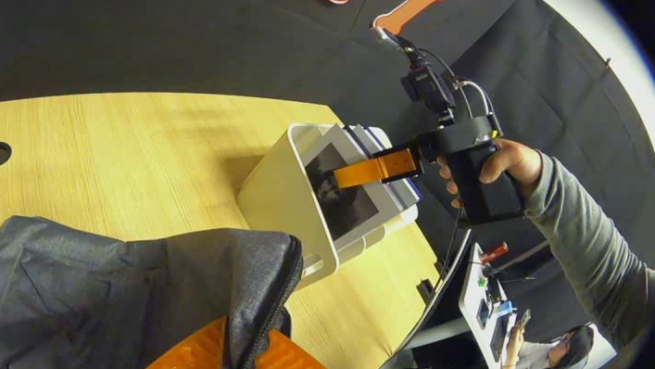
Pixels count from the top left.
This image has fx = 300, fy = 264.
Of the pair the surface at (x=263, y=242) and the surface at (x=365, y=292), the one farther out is the surface at (x=365, y=292).
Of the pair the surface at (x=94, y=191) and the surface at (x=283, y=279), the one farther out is the surface at (x=94, y=191).
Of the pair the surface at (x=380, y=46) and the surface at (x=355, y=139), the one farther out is the surface at (x=380, y=46).
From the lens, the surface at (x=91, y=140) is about 388 millimeters away.
